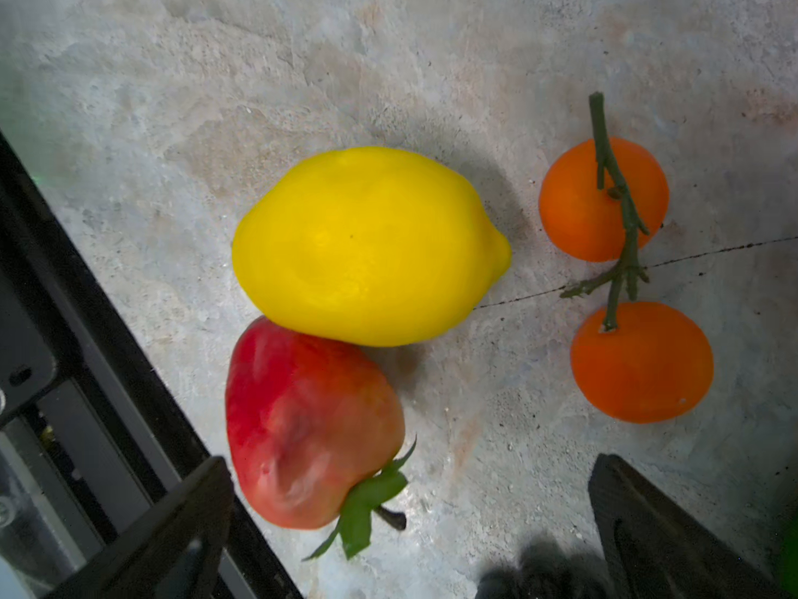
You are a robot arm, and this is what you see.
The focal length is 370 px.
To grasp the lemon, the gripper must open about sixty-four millimetres.
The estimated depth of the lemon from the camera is ninety-eight millimetres.
